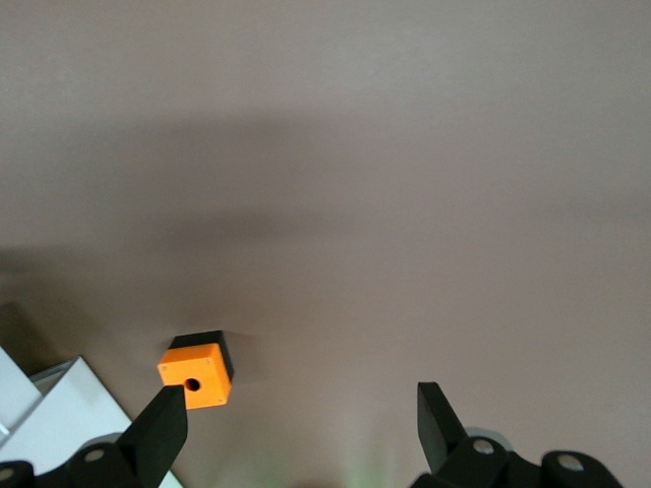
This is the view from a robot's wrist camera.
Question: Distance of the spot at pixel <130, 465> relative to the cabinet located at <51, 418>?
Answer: Somewhere around 49.0 centimetres.

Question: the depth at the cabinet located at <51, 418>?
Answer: Approximately 48.2 centimetres.

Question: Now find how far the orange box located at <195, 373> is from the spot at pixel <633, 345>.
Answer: That's roughly 63.3 centimetres.

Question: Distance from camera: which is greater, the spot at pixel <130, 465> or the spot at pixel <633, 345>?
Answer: Farther: the spot at pixel <633, 345>

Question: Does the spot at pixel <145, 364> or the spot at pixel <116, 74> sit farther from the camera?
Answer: The spot at pixel <145, 364> is deeper.

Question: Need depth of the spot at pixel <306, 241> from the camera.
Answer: Looks like 51.2 centimetres.

